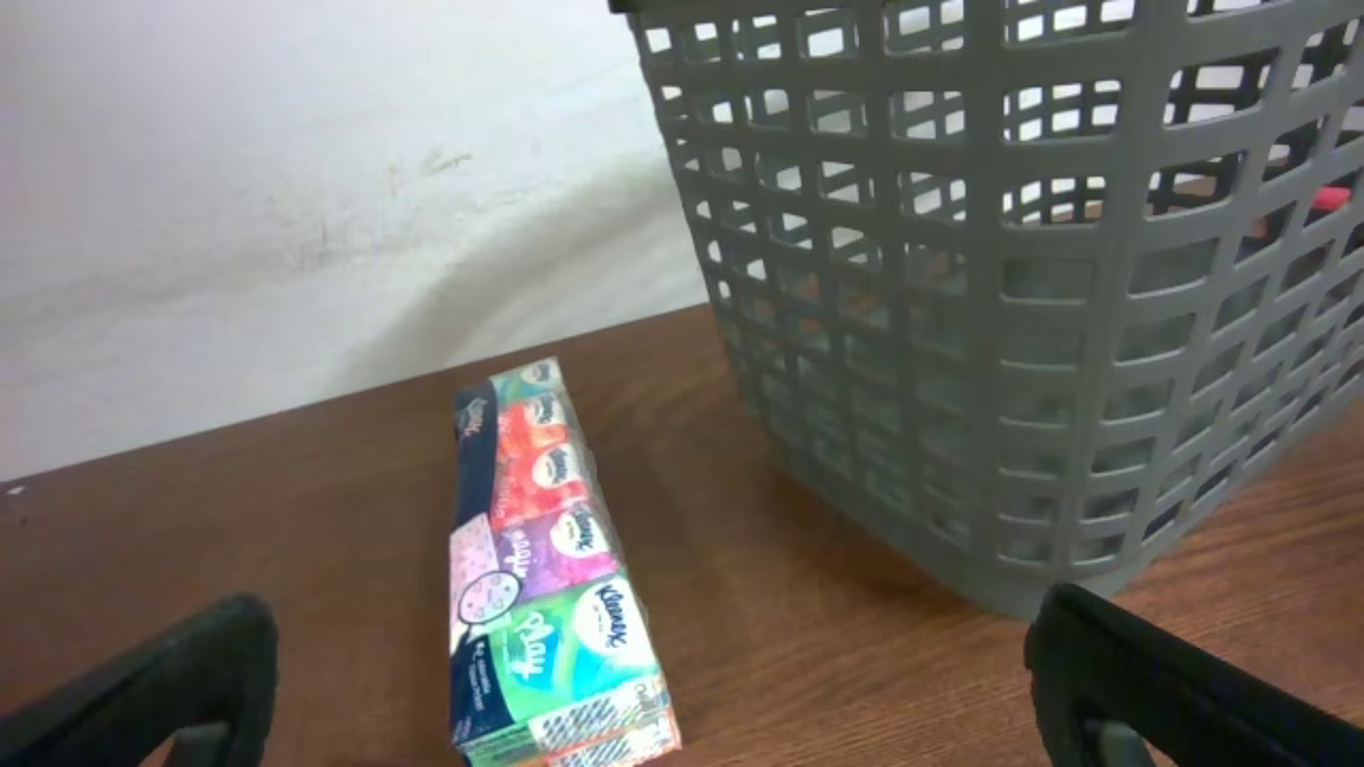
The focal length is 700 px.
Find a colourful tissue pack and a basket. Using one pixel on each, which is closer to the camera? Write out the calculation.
Colourful tissue pack: at (561, 702), depth ≈ 23.6 cm
Basket: at (1045, 256), depth ≈ 18.0 cm
Comparison: 18.0 < 23.6
Closer to the camera: basket
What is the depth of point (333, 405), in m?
0.593
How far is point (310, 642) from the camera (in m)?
0.351
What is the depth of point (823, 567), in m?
0.335
